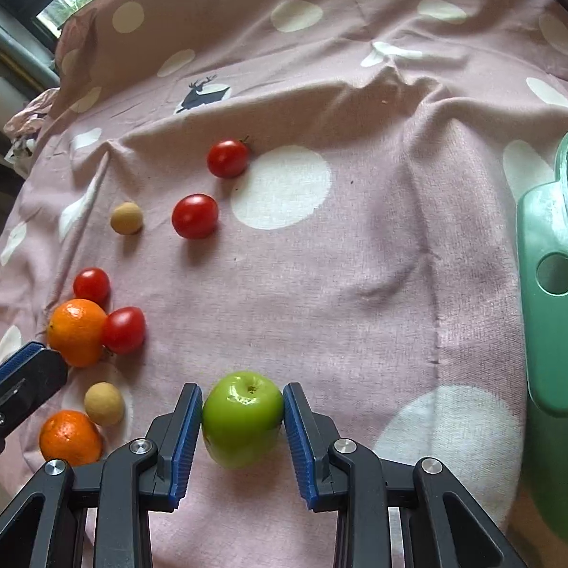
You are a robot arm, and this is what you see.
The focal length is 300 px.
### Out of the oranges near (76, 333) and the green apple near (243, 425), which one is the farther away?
oranges

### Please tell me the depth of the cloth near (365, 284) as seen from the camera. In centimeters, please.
13.3

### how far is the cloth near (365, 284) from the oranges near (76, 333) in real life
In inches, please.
6.5

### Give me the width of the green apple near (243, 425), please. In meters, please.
0.031

